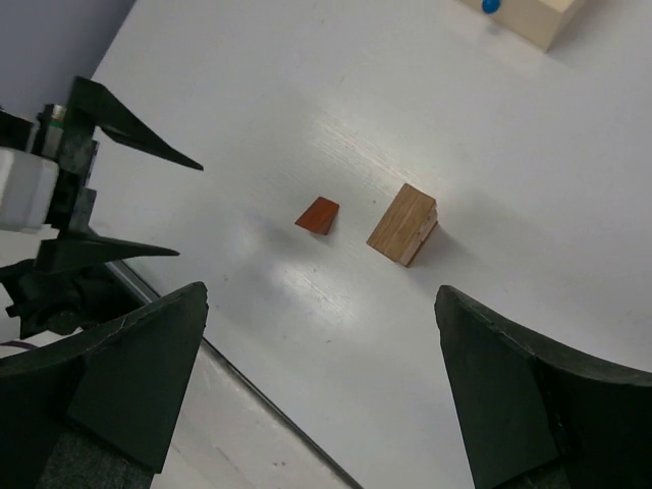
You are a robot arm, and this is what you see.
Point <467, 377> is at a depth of 11.3 centimeters.
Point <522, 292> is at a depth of 43.3 centimeters.
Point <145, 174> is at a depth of 59.0 centimeters.
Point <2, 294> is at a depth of 42.9 centimeters.
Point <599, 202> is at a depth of 41.6 centimeters.
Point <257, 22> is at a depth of 55.0 centimeters.
